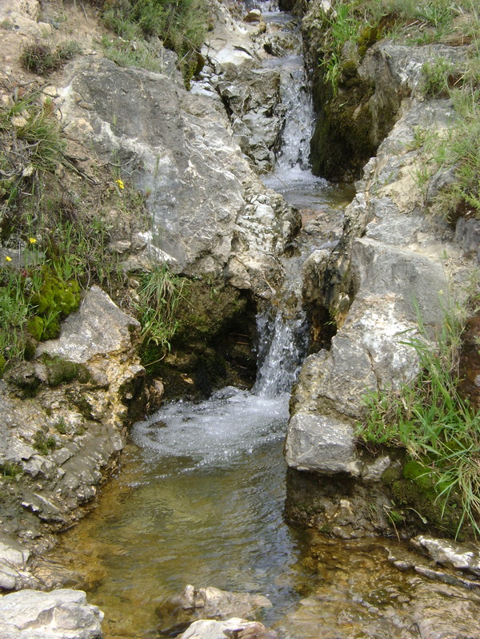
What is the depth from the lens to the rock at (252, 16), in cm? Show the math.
Opposite edges: (243, 18), (262, 18)
Actual span across the view ≈ 33.6 cm
Span in the image = 262 - 243 = 19 px
Focal length ≈ 560 px
Distance = focal length · actual span / span in the image = 560 · 33.6 / 19 = 990.3 cm
